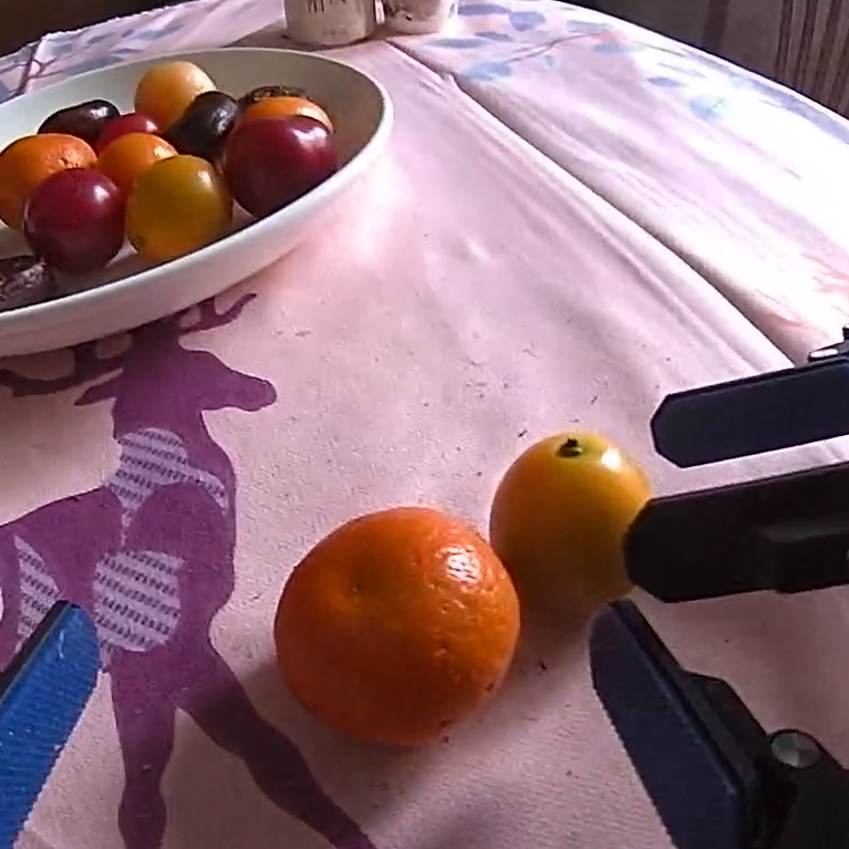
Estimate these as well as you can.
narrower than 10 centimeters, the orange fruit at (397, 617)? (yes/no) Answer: Yes
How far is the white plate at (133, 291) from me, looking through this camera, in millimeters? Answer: 177 millimeters
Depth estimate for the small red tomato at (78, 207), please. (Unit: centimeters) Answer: 21.1 centimeters
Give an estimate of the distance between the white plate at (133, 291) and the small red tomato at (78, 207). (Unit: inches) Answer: 2.4 inches
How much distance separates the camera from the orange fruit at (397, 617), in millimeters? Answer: 110 millimeters
